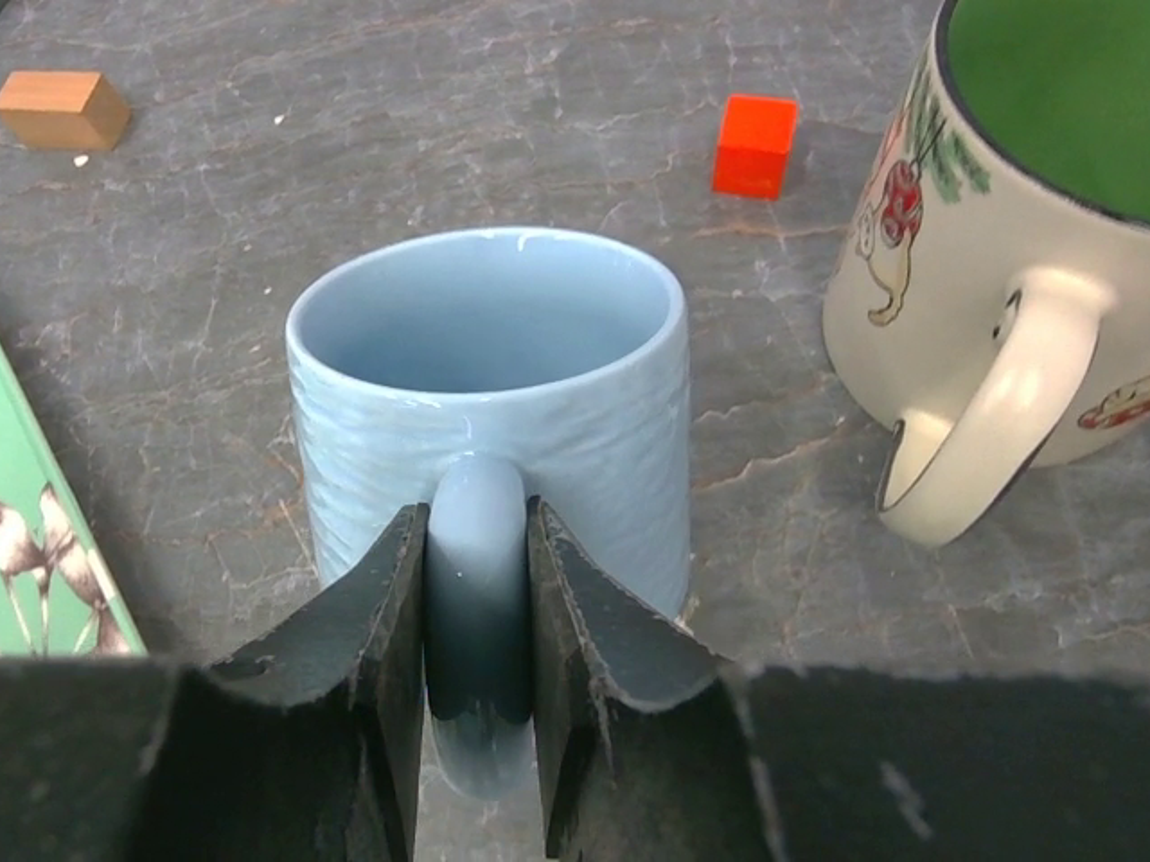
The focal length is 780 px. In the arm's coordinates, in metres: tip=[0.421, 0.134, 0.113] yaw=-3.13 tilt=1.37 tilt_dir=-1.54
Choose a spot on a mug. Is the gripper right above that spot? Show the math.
Mug: pixel (1037, 297)
Going straight down, the gripper lands at: (478, 520)
Gap right in the image ≈ 0.118 m
Gap up in the image ≈ 0.045 m
Image right, in the arm's axes = (cos(yaw), sin(yaw)) = (cos(-3.13), sin(-3.13)) = (-1.000, -0.012)
Image up, in the arm's axes = (-sin(yaw), cos(yaw)) = (0.012, -1.000)
Move = gap right * image right + gap up * image up = 0.118 * (-1.000, -0.012) + 0.045 * (0.012, -1.000) = (-0.117, -0.046) m
New position = tip + move = (0.421, 0.134) + (-0.117, -0.046) = (0.304, 0.088) m
Distance to move = sqrt((-0.117)^2 + (-0.046)^2) = 0.126 m
Lined up (within 0.02 m)? 0.126 >= 0.02, so no
